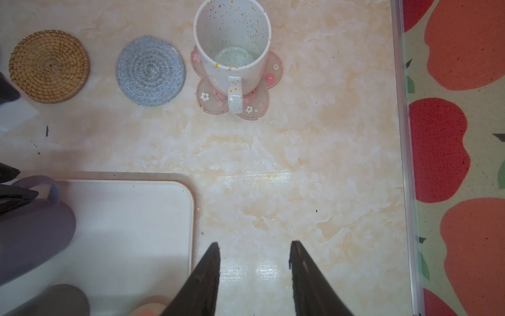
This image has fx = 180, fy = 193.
### Distance and direction, both horizontal and vertical, from the gripper's aim to the white speckled mug located at (232, 28)?
You'd go 29 mm to the left and 121 mm up.

### How far off are the gripper fingertips from the pink flower coaster located at (211, 99)?
About 246 mm straight-line.

### gripper pushed 580 mm where it points... still short of the grey-blue knitted coaster located at (150, 66)? True or false?
False.

### Project the fingertip-to-white speckled mug located at (232, 28) vector onto the approach axis: how long is it?
Close to 236 mm.

